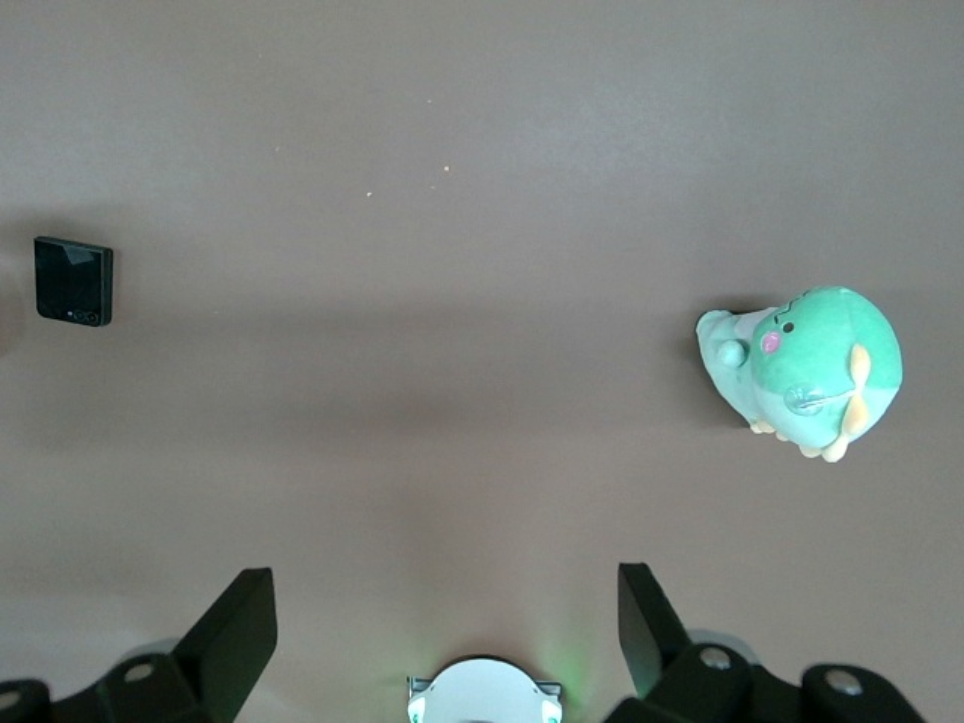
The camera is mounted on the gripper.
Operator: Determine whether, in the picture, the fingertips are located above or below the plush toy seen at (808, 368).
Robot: Below.
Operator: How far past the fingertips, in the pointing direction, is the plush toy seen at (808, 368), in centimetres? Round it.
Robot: 26 cm.
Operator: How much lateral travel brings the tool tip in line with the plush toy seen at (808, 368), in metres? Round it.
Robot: 0.25 m right.
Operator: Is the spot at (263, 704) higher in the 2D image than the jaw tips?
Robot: No.
